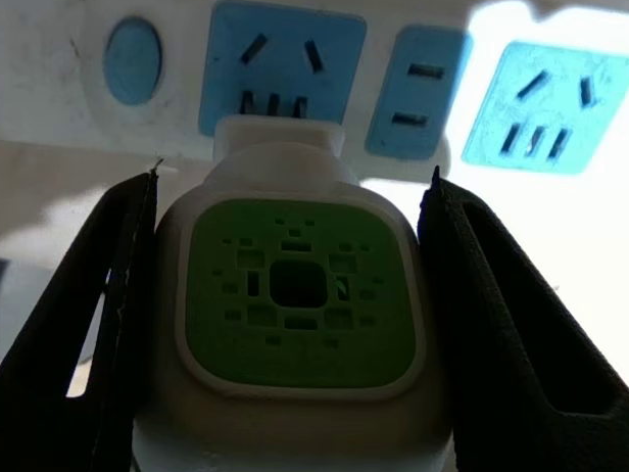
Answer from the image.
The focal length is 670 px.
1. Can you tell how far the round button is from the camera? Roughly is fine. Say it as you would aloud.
One hundred forty-four millimetres.
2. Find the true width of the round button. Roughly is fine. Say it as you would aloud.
Thirteen millimetres.
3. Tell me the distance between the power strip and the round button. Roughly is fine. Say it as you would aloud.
Twenty millimetres.
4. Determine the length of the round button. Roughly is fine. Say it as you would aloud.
Twenty millimetres.
